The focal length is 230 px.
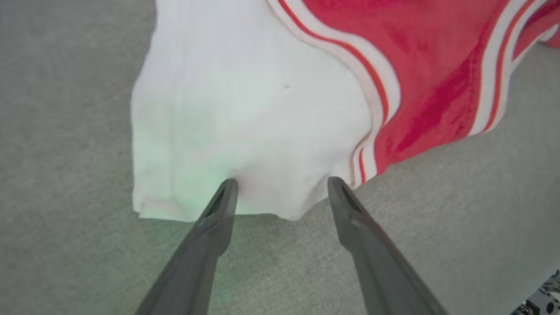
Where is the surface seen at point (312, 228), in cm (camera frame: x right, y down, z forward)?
(1.8, 4.0, 13.0)

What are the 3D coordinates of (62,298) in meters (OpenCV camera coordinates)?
(-0.108, 0.071, 0.110)

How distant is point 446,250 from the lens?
153 millimetres

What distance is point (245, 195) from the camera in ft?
0.386

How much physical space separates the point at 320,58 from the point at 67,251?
16.4cm

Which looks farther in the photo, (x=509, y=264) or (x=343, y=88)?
(x=509, y=264)

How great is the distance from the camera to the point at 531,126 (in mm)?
165

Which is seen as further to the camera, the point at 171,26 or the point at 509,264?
the point at 509,264

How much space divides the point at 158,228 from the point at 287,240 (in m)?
0.067

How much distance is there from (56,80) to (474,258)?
0.943ft

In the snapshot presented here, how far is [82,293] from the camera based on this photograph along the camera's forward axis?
112mm

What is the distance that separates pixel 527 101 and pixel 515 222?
0.095 metres

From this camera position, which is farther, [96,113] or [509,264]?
[509,264]

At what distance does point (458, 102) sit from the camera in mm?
130

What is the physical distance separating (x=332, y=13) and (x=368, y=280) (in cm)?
13.1

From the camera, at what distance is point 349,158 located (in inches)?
4.94

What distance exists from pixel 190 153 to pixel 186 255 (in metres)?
0.061

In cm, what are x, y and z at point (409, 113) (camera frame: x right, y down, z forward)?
(7.6, -2.6, 13.1)

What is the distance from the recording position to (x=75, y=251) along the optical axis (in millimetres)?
112

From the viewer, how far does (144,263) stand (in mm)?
116

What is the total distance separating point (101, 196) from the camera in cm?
11.4
